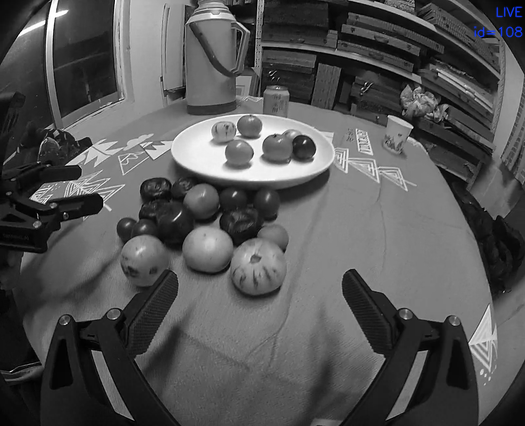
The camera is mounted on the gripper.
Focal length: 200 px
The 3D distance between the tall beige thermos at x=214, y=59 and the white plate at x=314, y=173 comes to 42.5 cm.
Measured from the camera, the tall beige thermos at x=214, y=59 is 39.0 cm away.
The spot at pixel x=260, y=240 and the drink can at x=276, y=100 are 40.6 cm apart.
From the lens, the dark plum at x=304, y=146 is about 28.9 cm away.
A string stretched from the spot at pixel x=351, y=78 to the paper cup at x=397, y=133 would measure 113.9 cm.
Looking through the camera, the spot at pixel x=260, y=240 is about 16.5 cm away.
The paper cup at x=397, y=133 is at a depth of 37.2 cm.
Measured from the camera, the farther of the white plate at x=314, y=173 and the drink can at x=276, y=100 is the drink can.
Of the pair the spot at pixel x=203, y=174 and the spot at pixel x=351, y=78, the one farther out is the spot at pixel x=351, y=78.
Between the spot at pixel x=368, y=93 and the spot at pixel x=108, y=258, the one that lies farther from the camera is the spot at pixel x=368, y=93.
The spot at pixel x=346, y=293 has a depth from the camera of 10.5 cm.
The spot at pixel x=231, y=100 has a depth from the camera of 52.8 cm.
